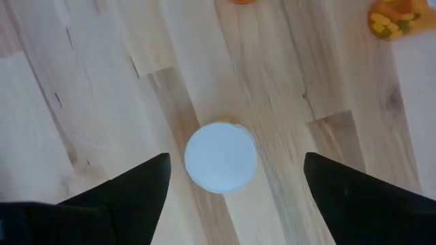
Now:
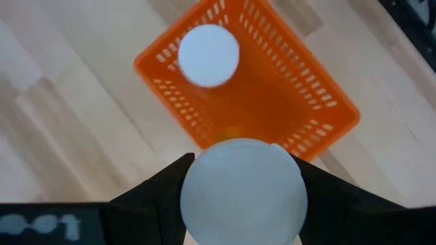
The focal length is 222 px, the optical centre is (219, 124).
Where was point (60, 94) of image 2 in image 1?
out of view
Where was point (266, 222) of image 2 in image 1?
out of view
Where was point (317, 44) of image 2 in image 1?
out of view
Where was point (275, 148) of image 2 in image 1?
moved
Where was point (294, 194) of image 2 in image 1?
moved
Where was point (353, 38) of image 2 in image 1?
out of view
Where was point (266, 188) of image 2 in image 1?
out of view
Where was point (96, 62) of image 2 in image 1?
out of view
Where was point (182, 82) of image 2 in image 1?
out of view
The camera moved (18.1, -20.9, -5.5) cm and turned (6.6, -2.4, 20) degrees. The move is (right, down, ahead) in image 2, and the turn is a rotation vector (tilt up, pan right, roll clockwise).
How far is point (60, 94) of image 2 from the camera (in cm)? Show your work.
Match in image 1: out of view, so can't triangulate
Depth ~ 23.9 cm
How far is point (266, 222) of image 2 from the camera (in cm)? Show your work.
Match in image 1: out of view, so can't triangulate
Depth ~ 8.1 cm
